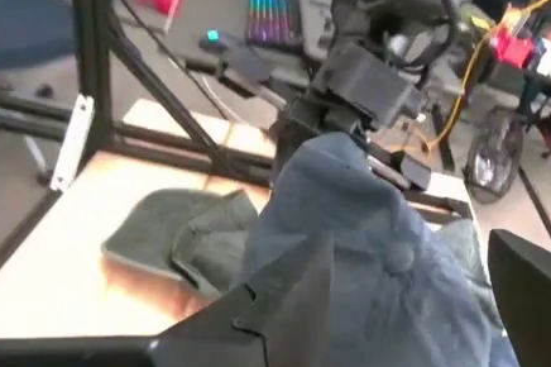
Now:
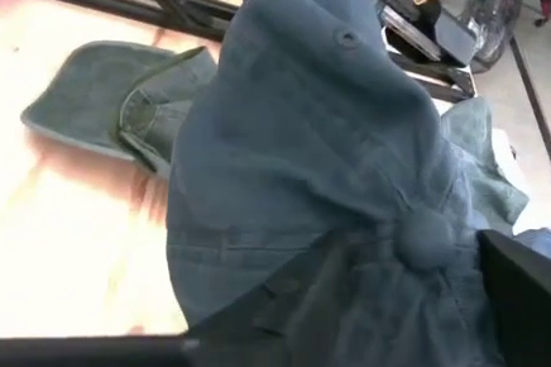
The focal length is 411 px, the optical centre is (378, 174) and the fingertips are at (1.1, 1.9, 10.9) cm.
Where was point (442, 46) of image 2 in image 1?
[409, 177]
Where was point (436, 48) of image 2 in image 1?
[405, 179]
